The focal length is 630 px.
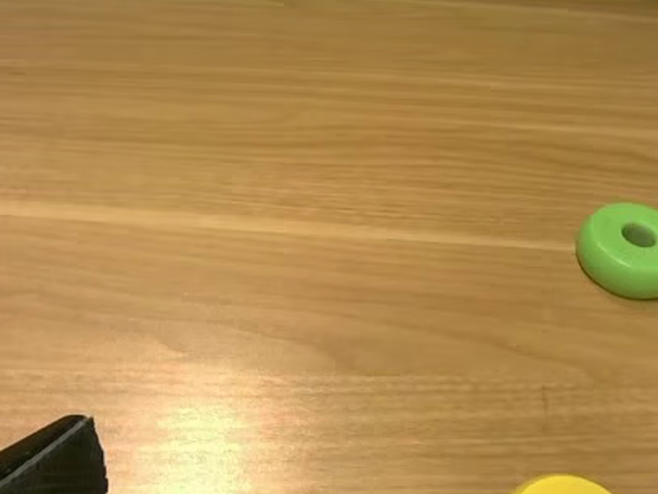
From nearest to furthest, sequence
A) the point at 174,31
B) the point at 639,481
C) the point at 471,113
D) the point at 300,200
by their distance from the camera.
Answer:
1. the point at 639,481
2. the point at 300,200
3. the point at 471,113
4. the point at 174,31

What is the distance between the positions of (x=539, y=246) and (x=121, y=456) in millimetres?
206

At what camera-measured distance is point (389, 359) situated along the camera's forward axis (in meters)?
0.257

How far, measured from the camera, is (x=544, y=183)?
34.1 centimetres

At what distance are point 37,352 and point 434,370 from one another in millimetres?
157

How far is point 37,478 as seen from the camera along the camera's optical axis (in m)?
0.074

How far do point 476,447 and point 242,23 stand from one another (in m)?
0.366

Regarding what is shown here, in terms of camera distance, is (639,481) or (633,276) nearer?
(639,481)

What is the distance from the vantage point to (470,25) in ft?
1.594

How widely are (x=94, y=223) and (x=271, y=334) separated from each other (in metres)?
0.113

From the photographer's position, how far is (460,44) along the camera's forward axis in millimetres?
460

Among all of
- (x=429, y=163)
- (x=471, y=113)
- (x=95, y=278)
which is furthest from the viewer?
(x=471, y=113)

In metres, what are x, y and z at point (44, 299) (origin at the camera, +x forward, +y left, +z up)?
(0.281, 0.120, -0.022)

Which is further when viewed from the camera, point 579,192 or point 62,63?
point 62,63

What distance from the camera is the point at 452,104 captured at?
39.9 cm

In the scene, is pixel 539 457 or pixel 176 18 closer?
pixel 539 457

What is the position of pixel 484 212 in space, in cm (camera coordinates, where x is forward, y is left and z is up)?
(32.4, -8.1, 1.8)

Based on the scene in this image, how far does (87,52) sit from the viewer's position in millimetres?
440

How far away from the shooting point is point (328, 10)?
1.625ft

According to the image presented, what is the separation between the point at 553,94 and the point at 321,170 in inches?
7.03

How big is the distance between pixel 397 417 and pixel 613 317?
4.40 inches

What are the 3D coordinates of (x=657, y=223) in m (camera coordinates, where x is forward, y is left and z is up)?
(0.288, -0.158, 0.011)

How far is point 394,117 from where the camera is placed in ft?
1.269
